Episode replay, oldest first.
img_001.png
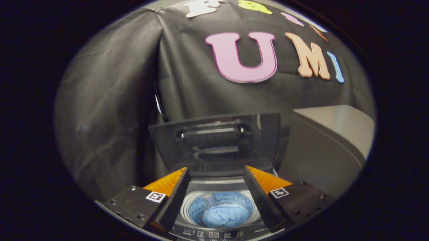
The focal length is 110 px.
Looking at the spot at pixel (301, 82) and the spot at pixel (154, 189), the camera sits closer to the spot at pixel (154, 189).
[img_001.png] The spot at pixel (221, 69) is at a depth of fifteen inches.
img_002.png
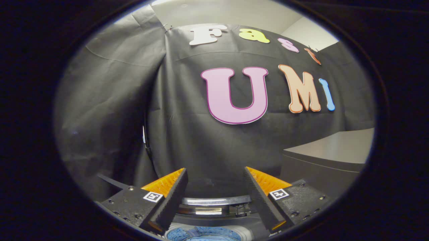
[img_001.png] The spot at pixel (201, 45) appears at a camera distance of thirteen inches.
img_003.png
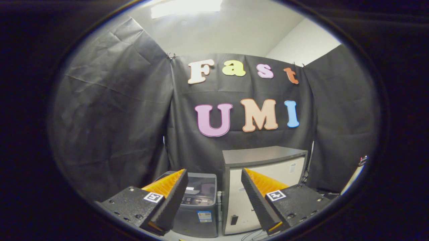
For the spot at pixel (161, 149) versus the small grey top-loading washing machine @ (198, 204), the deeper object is the spot at pixel (161, 149).
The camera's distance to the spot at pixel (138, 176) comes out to seventeen inches.
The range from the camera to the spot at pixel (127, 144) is sixteen inches.
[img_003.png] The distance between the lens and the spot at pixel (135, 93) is nineteen inches.
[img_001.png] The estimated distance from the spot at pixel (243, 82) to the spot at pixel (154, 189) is eighteen inches.
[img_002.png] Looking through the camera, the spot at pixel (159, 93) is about fifteen inches away.
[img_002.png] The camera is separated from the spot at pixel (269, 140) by fourteen inches.
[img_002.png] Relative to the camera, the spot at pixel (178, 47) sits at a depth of sixteen inches.
